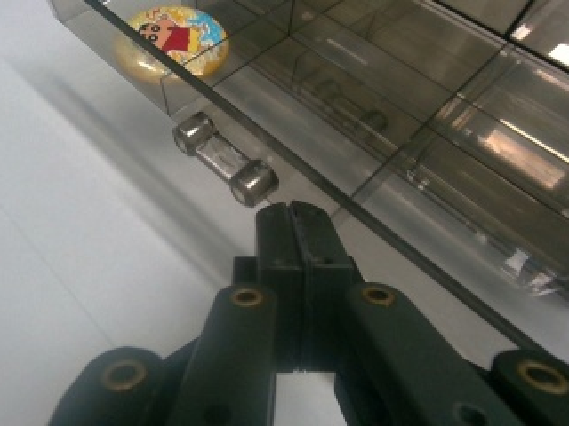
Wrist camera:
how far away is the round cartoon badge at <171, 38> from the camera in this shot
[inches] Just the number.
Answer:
5.8
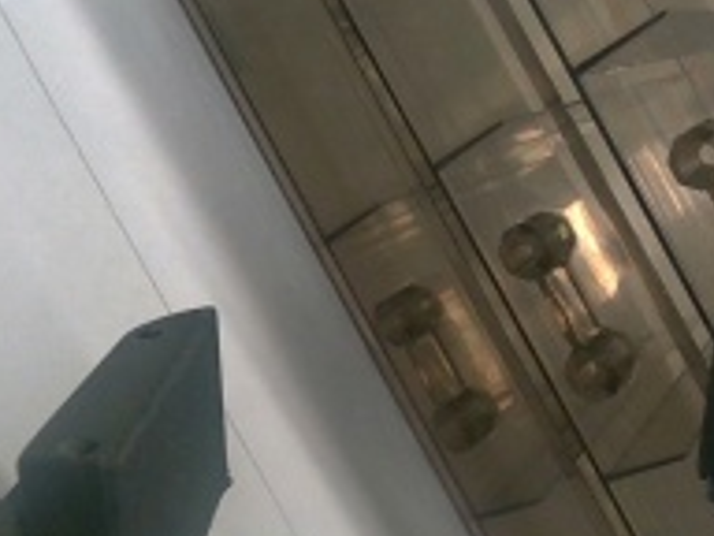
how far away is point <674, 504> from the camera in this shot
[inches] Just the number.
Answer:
5.9
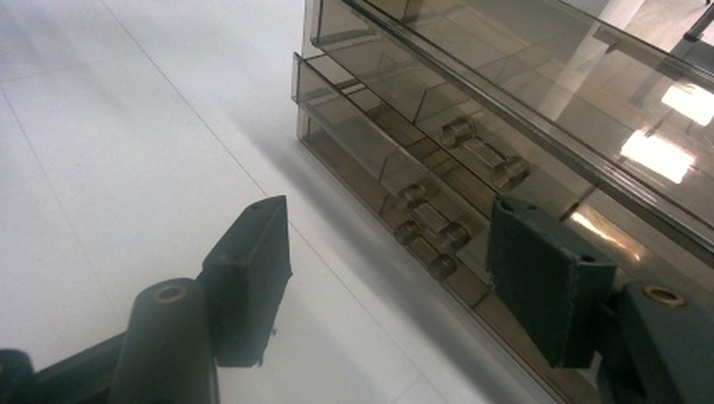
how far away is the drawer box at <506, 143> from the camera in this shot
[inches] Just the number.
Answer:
5.2
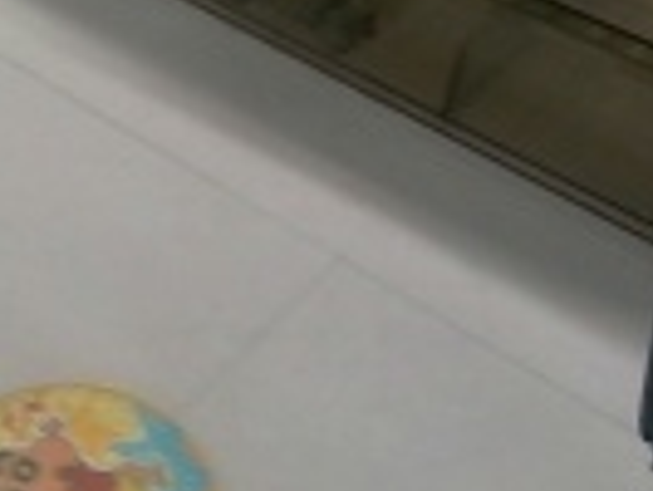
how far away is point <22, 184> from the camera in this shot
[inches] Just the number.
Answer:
7.9
